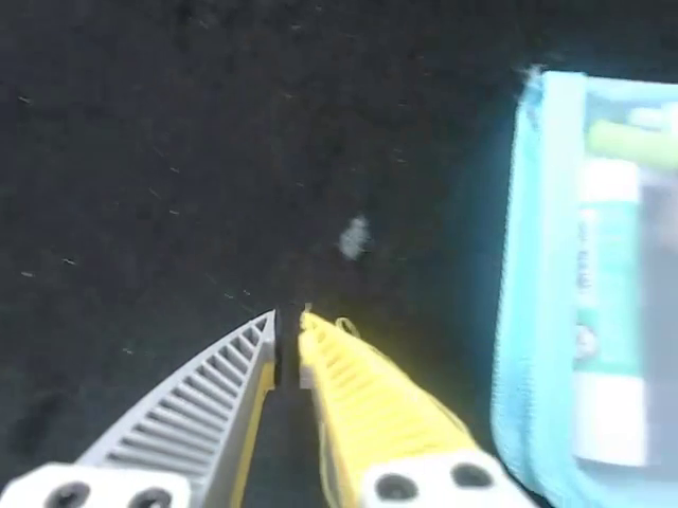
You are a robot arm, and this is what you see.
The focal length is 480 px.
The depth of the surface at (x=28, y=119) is 193mm.
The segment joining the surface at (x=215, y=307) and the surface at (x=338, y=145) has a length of 76mm.
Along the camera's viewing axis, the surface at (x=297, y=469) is 160mm out.
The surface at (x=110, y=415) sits 168mm from the camera.
